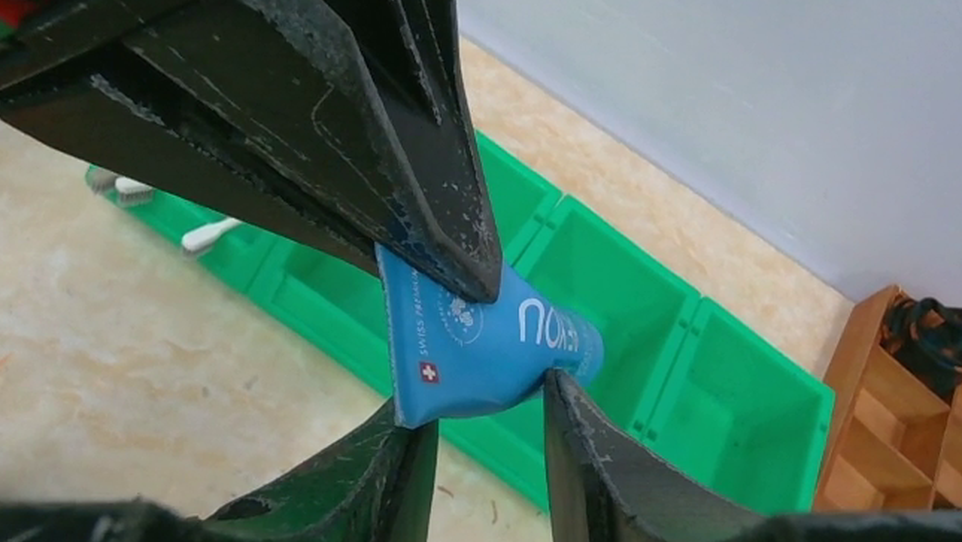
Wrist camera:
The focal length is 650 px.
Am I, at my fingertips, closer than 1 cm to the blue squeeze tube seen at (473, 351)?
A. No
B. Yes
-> A. No
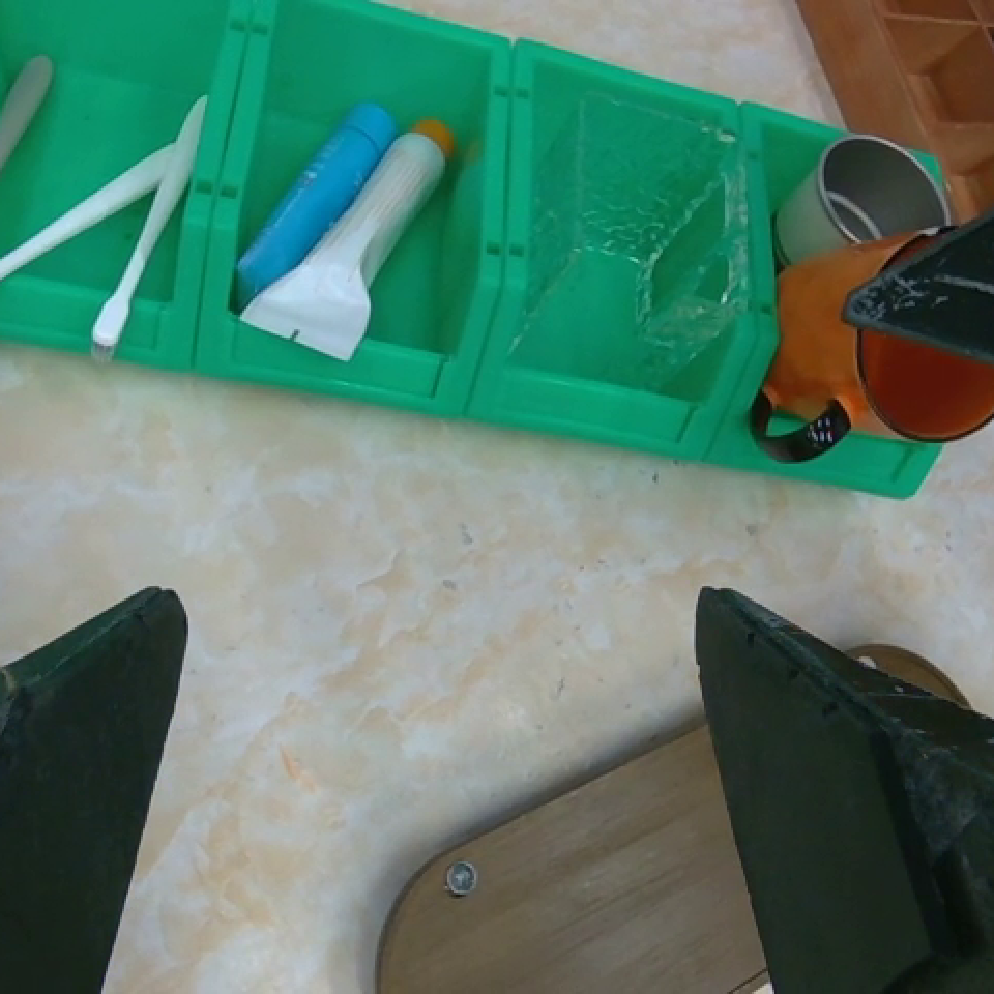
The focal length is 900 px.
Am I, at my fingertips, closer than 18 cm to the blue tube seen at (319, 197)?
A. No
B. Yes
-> A. No
